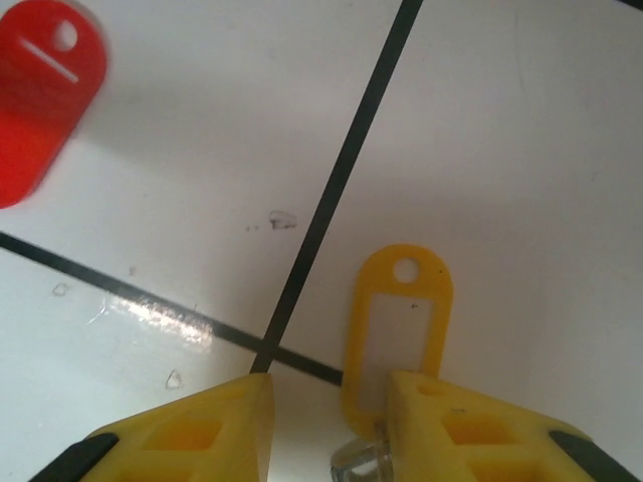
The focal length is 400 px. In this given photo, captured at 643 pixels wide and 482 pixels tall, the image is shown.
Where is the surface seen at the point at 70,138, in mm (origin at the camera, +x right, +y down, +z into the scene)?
(-57, -24, 89)

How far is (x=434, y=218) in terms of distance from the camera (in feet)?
0.290

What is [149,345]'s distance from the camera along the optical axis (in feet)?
0.316

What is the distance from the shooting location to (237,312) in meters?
0.094

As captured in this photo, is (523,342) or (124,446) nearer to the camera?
(124,446)

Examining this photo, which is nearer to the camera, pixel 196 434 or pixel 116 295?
pixel 196 434

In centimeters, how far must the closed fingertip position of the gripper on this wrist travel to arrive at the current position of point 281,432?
1.8

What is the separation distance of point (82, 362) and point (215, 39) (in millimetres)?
83

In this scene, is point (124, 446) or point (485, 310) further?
point (485, 310)

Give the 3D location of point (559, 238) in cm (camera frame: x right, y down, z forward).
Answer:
(5.3, -0.2, 8.8)

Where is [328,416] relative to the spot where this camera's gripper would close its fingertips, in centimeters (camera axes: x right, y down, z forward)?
(0.0, 0.8, 0.4)

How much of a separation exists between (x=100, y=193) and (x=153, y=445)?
57 mm

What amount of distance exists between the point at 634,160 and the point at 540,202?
2.1cm

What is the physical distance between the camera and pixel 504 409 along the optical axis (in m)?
0.070

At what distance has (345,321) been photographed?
9.3 cm

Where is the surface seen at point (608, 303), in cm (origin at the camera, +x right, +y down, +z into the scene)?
(6.6, 1.3, 9.0)

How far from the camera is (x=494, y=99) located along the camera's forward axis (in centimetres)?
8.4

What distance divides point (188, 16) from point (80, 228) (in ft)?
0.175

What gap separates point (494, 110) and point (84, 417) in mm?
122

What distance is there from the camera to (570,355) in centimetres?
9.2

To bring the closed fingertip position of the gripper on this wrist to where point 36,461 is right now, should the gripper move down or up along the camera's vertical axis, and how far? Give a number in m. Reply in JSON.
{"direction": "down", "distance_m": 0.022}

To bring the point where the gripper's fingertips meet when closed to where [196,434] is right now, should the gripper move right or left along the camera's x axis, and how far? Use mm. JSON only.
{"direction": "left", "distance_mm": 25}

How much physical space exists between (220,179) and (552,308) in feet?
0.267

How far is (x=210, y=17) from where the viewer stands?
0.274 feet

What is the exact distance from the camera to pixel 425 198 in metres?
0.088
